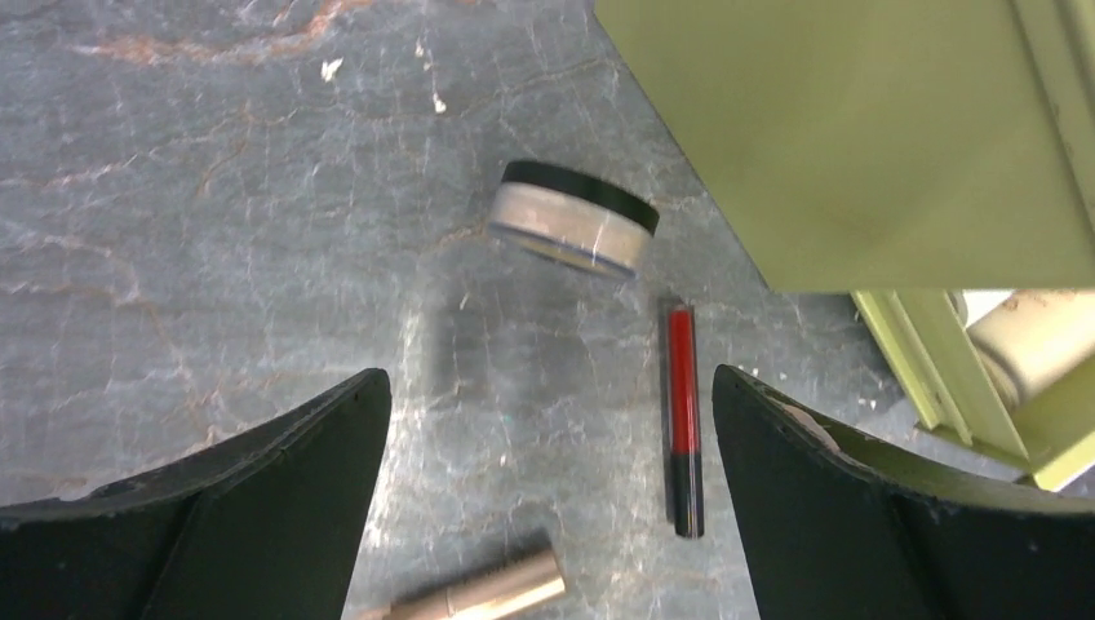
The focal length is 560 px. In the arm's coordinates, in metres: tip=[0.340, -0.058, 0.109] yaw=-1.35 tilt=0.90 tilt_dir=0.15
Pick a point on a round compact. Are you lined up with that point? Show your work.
Round compact: at (564, 213)
Going straight down, the gripper lands at: (531, 357)
Offset right in the image ≈ 0.008 m
Offset up in the image ≈ 0.051 m
Image right, in the arm's axes = (cos(yaw), sin(yaw)) = (cos(-1.35), sin(-1.35)) = (0.219, -0.976)
Image up, in the arm's axes = (-sin(yaw), cos(yaw)) = (0.976, 0.219)
Move = offset right × image right + offset up × image up = 0.008 × (0.219, -0.976) + 0.051 × (0.976, 0.219) = (0.052, 0.003) m
Goal = tip + move = (0.340, -0.058) + (0.052, 0.003) = (0.392, -0.055) m
Length of the move = √(0.052² + 0.003²) = 0.052 m
Lined up (within 0.02 m)? 0.052 ≥ 0.02, so no
